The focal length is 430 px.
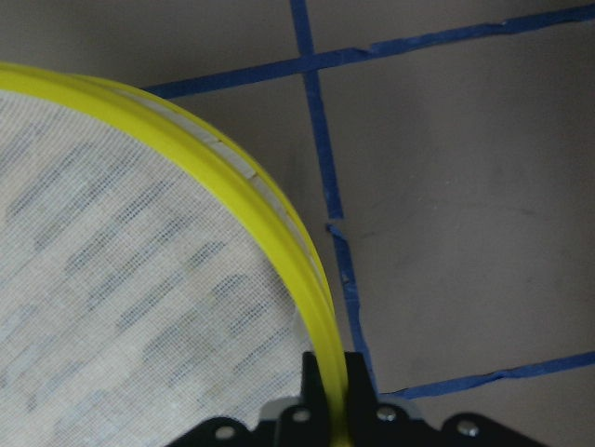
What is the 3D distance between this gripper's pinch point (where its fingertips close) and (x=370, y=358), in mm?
154

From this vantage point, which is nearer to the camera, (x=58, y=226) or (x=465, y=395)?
(x=58, y=226)

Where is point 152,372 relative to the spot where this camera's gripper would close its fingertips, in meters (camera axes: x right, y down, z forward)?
(-0.068, -0.001, 0.006)

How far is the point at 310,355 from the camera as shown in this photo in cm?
15.6

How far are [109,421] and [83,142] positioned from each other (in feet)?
0.35

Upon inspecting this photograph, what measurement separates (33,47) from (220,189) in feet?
0.78

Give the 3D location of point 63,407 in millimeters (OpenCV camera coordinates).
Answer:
(-92, 72, 168)

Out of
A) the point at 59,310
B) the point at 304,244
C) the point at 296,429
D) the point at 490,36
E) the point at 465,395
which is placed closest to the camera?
the point at 296,429

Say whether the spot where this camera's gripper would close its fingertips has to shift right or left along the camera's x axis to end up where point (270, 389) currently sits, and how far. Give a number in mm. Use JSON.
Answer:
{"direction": "left", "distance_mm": 23}

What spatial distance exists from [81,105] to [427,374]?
27.9cm

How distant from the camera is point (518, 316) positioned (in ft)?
0.99

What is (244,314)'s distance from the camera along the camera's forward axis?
15.9 centimetres

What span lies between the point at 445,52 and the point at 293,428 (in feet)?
0.83

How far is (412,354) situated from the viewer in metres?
0.30

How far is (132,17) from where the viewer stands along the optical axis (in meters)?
0.27

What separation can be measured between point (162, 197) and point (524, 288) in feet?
0.85

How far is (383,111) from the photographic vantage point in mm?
284

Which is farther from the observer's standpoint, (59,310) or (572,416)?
(572,416)

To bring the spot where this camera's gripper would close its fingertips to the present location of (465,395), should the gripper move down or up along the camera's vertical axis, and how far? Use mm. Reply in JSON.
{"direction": "down", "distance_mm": 65}

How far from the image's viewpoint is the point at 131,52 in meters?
0.28

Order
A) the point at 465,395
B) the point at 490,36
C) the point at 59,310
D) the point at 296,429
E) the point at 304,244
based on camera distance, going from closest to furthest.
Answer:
the point at 296,429 < the point at 304,244 < the point at 59,310 < the point at 490,36 < the point at 465,395

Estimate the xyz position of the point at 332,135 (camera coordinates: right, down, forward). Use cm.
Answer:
(2.2, -5.8, 28.5)

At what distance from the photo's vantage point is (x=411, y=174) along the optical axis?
289mm

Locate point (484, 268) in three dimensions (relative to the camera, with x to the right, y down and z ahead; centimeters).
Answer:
(12.8, 3.1, 29.8)

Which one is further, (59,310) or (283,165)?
(283,165)

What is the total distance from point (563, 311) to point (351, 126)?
0.650 ft

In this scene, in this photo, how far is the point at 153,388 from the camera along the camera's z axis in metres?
0.17
